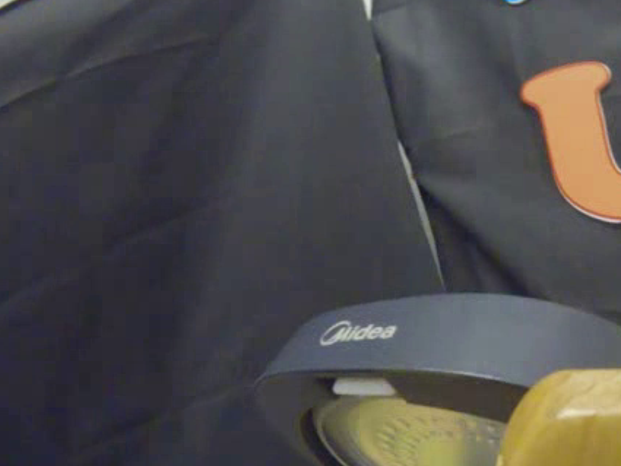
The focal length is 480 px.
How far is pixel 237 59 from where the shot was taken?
1.05 m

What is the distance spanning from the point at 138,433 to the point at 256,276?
0.47 meters

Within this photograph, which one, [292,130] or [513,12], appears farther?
[292,130]

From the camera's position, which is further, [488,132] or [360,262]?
[360,262]

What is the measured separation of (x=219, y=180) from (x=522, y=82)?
67.5 centimetres

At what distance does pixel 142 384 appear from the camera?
36.06 inches

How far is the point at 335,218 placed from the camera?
925mm

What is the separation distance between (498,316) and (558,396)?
0.05 meters

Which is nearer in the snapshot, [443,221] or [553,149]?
[553,149]

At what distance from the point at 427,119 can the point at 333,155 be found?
20.2 cm

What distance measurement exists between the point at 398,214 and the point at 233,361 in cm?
51.6

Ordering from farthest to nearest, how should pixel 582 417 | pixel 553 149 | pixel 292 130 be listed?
pixel 292 130 > pixel 553 149 > pixel 582 417

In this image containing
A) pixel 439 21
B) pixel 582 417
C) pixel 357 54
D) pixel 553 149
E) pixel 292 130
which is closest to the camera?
pixel 582 417

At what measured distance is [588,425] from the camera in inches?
2.58

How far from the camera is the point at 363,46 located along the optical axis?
0.86 meters

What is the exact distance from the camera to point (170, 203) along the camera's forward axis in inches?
40.89

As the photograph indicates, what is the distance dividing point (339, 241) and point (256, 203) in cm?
23.1

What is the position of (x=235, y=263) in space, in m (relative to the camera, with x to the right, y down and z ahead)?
(-0.175, 0.070, 1.088)

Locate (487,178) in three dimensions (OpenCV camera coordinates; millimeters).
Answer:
(277, -105, 726)

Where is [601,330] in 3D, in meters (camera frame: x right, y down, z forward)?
(0.080, 0.030, 0.110)

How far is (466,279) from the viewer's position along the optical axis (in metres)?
0.78

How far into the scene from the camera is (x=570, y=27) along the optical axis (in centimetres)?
59.6

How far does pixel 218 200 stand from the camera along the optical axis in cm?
108.1
